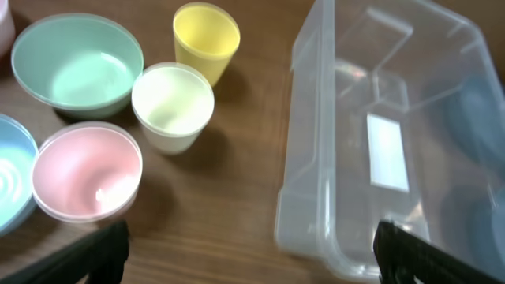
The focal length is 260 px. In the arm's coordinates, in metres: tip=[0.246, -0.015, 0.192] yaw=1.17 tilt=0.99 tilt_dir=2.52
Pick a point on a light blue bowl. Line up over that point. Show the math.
Light blue bowl: at (18, 146)
Going straight down, the gripper lands at: (189, 263)
Gap right in the image ≈ -0.180 m
Gap up in the image ≈ 0.100 m
Image right, in the arm's axes = (cos(yaw), sin(yaw)) = (cos(1.17), sin(1.17)) = (0.390, 0.921)
Image up, in the arm's axes = (-sin(yaw), cos(yaw)) = (-0.921, 0.390)
Move = gap right × image right + gap up × image up = -0.180 × (0.390, 0.921) + 0.100 × (-0.921, 0.390) = (-0.162, -0.127) m
Goal = tip + move = (0.246, -0.015) + (-0.162, -0.127) = (0.084, -0.142) m
Length of the move = √((-0.162)² + (-0.127)²) = 0.206 m
Already lined up (within 0.02 m)? 0.206 ≥ 0.02, so no
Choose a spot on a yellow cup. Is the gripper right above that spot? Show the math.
Yellow cup: at (206, 28)
Going straight down, the gripper lands at: (189, 263)
Gap right in the image ≈ -0.021 m, ignoring height (the point only appears right of the landing spot because of the viewpoint)
Gap up in the image ≈ 0.267 m
Image right, in the arm's axes = (cos(yaw), sin(yaw)) = (cos(1.17), sin(1.17)) = (0.390, 0.921)
Image up, in the arm's axes = (-sin(yaw), cos(yaw)) = (-0.921, 0.390)
Move = gap right × image right + gap up × image up = -0.021 × (0.390, 0.921) + 0.267 × (-0.921, 0.390) = (-0.254, 0.085) m
Goal = tip + move = (0.246, -0.015) + (-0.254, 0.085) = (-0.008, 0.070) m
Length of the move = √((-0.254)² + 0.085²) = 0.268 m
Lined up (within 0.02 m)? 0.268 ≥ 0.02, so no
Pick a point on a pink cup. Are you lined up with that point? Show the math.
Pink cup: at (88, 164)
Going straight down, the gripper lands at: (189, 263)
Gap right in the image ≈ -0.112 m
Gap up in the image ≈ 0.085 m
Image right, in the arm's axes = (cos(yaw), sin(yaw)) = (cos(1.17), sin(1.17)) = (0.390, 0.921)
Image up, in the arm's axes = (-sin(yaw), cos(yaw)) = (-0.921, 0.390)
Move = gap right × image right + gap up × image up = -0.112 × (0.390, 0.921) + 0.085 × (-0.921, 0.390) = (-0.122, -0.070) m
Goal = tip + move = (0.246, -0.015) + (-0.122, -0.070) = (0.124, -0.085) m
Length of the move = √((-0.122)² + (-0.070)²) = 0.141 m
Lined up (within 0.02 m)? 0.141 ≥ 0.02, so no
